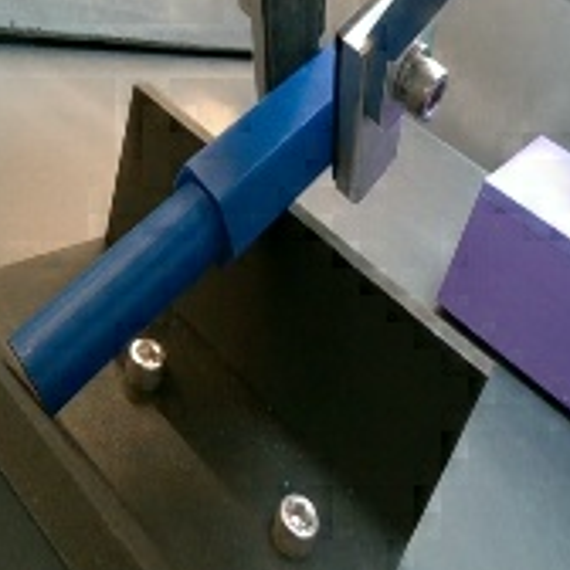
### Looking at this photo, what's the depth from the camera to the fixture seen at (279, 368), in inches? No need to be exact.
Estimated at 6 inches.

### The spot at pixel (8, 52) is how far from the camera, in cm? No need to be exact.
It's about 27 centimeters away.

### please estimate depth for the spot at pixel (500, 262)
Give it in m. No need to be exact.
Its depth is about 0.23 meters.

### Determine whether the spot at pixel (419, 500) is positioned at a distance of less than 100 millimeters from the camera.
no

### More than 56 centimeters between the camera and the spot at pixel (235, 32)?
no

